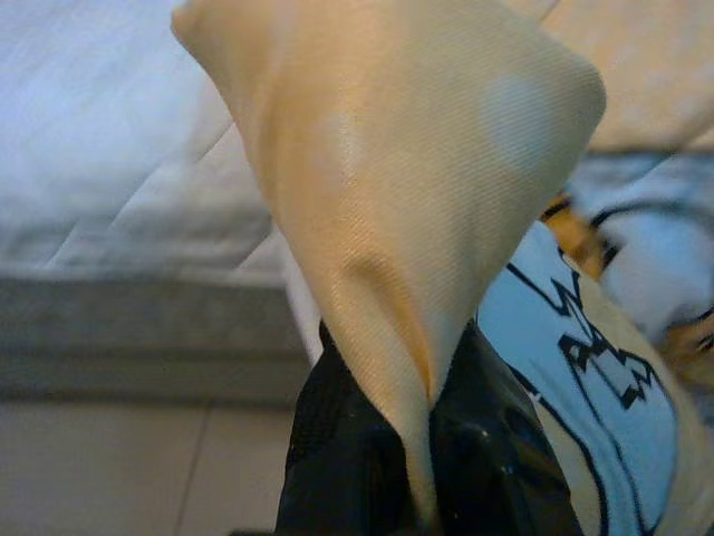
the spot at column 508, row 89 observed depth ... 63 millimetres
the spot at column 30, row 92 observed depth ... 454 millimetres
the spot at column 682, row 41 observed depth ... 286 millimetres
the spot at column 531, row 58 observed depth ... 65 millimetres
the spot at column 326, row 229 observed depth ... 63 millimetres
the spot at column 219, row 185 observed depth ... 380 millimetres
